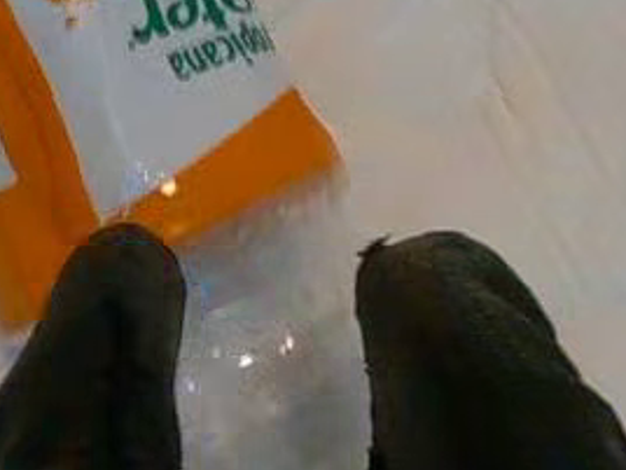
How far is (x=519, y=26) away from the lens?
0.204 metres

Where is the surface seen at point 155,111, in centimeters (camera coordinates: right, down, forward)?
(-2.2, -1.7, 12.7)

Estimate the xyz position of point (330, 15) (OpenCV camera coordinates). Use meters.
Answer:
(0.003, -0.043, 0.188)

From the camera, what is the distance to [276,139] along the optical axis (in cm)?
13.8

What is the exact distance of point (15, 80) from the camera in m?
0.125

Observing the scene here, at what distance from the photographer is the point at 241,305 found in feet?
0.508

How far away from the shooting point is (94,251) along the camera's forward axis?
10.1cm

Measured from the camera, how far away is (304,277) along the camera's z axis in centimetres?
16.3

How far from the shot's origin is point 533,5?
0.680ft

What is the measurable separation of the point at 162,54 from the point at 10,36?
2.1 centimetres

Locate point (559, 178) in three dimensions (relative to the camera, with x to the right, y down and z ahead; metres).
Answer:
(0.048, -0.011, 0.197)

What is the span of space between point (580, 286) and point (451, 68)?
49 millimetres

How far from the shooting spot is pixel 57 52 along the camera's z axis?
12.3cm

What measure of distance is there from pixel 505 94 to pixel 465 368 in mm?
132

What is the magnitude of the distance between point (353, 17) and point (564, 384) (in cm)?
12.8

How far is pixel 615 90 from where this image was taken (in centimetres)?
20.9

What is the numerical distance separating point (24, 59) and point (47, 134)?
0.010m
